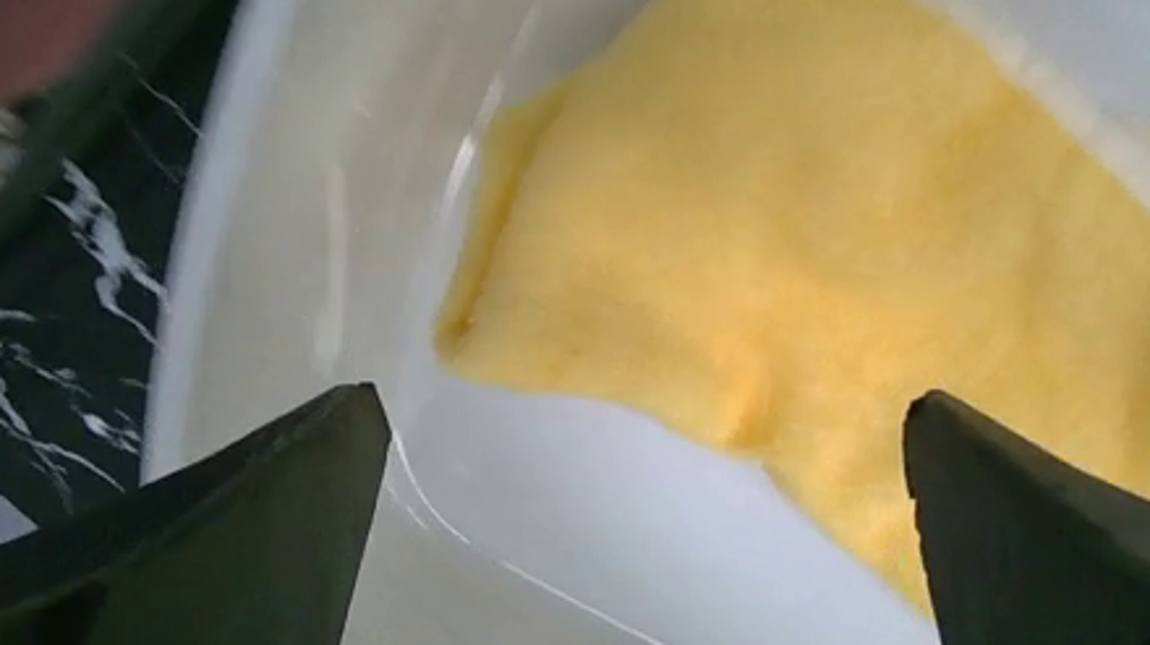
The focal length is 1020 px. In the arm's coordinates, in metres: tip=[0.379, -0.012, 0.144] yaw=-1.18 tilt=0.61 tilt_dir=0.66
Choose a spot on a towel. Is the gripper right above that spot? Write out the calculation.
Towel: at (795, 215)
Going straight down, the gripper lands at: (715, 261)
Offset right in the picture ≈ 0.017 m
Offset up in the picture ≈ 0.012 m
Picture right, in the arm's axes = (cos(yaw), sin(yaw)) = (cos(-1.18), sin(-1.18)) = (0.381, -0.925)
Picture up, in the arm's axes = (-sin(yaw), cos(yaw)) = (0.925, 0.381)
Move = offset right * picture right + offset up * picture up = 0.017 * (0.381, -0.925) + 0.012 * (0.925, 0.381) = (0.018, -0.011) m
Goal = tip + move = (0.379, -0.012) + (0.018, -0.011) = (0.397, -0.023) m
Distance to move = sqrt(0.018^2 + (-0.011)^2) = 0.021 m
Lined up (within 0.02 m)? 0.021 >= 0.02, so no
